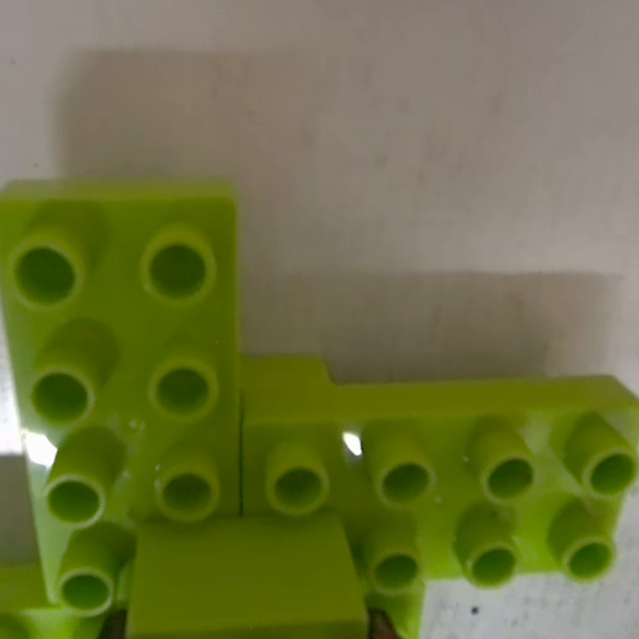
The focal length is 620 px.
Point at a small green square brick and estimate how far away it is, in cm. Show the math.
Position in the image: (475, 478)
Edge pixels: (241, 467), (624, 493)
Span in the image = sqrt((624 - 241)**2 + (493 - 467)**2) = 384 px
Actual span ~ 6.0 cm
Distance = focal length * actual span / span in the image = 620 * 6.0 / 384 = 9.7 cm
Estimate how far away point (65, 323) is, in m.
0.083
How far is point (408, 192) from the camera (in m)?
0.105
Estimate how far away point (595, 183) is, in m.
0.106
